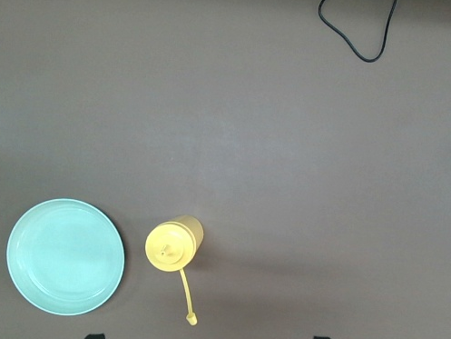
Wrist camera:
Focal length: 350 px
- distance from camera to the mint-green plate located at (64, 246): 604 millimetres
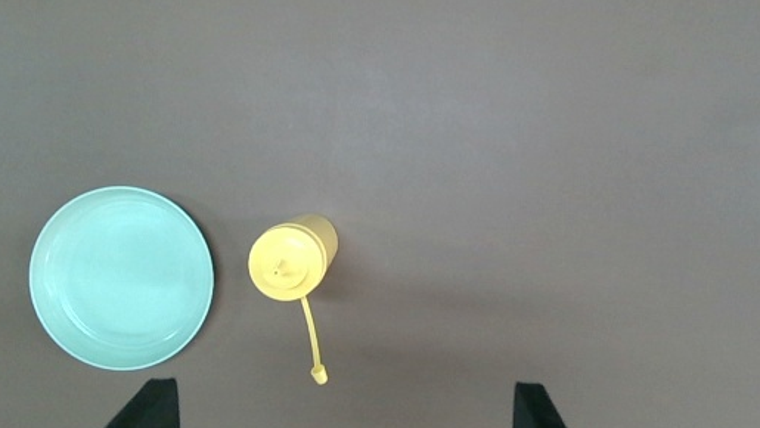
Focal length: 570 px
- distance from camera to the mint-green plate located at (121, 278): 627 millimetres
